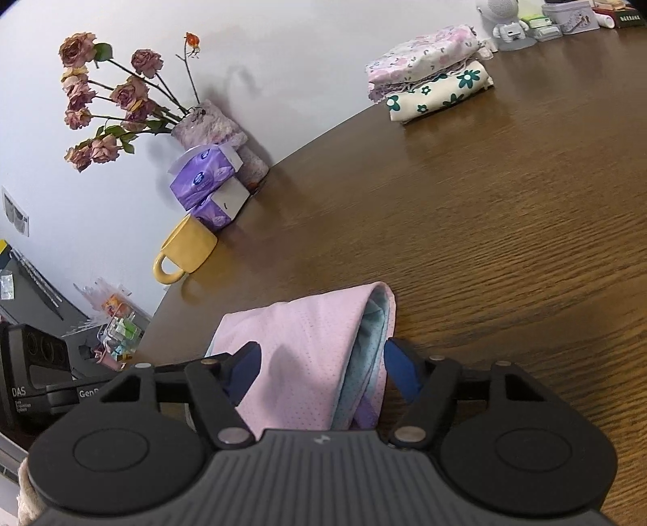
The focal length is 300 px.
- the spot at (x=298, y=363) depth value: 15 cm
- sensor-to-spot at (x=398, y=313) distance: 18 cm
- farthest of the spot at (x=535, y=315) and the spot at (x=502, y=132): the spot at (x=502, y=132)
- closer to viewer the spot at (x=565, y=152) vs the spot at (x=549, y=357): the spot at (x=549, y=357)
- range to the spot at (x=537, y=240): 15 cm
